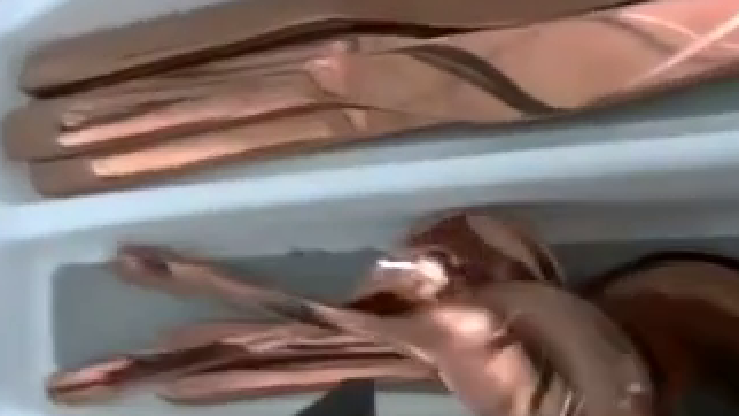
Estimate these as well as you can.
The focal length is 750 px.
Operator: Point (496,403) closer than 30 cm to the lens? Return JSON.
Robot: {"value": true}
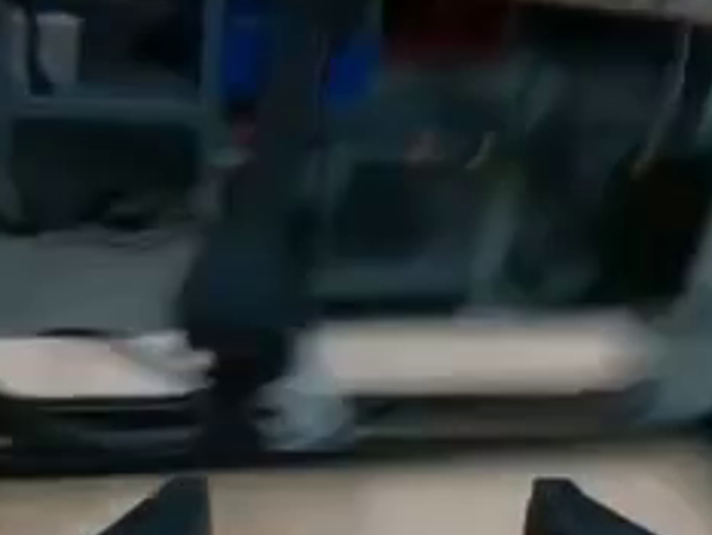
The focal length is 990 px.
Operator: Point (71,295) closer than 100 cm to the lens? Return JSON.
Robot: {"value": false}
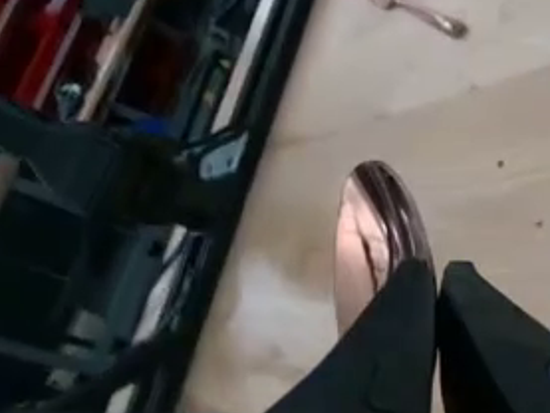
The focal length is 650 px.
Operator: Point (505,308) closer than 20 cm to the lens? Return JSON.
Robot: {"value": true}
